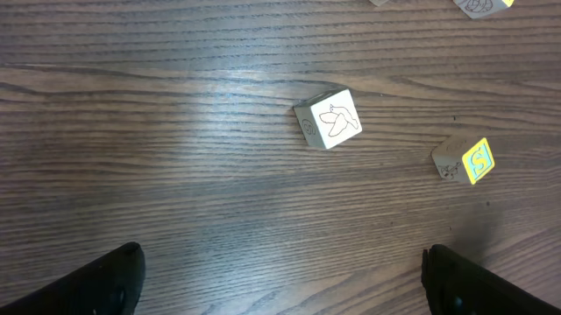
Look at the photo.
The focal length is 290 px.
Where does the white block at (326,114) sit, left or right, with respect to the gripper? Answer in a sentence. To grasp the white block at (326,114), the jaws have to slide right.
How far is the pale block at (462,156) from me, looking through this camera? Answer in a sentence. The pale block at (462,156) appears at a camera distance of 8.8 inches.
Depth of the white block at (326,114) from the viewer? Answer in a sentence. The distance from the camera to the white block at (326,114) is 7.1 inches.
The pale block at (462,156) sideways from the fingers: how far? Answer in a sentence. The lateral move that lines the hand up with the pale block at (462,156) is 5.6 inches to the right.
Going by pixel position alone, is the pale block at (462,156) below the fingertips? No.
